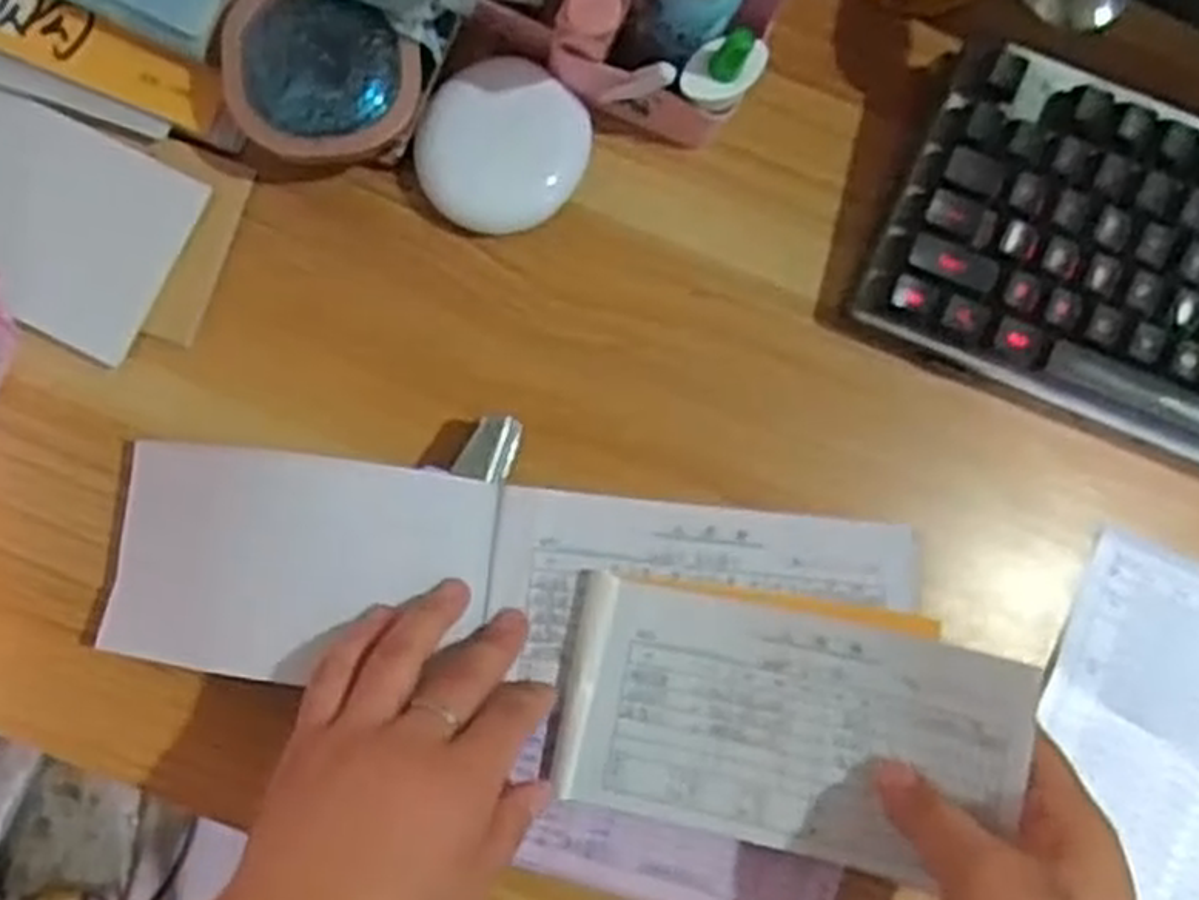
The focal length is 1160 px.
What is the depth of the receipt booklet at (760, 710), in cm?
45.4
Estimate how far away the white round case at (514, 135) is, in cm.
51.7
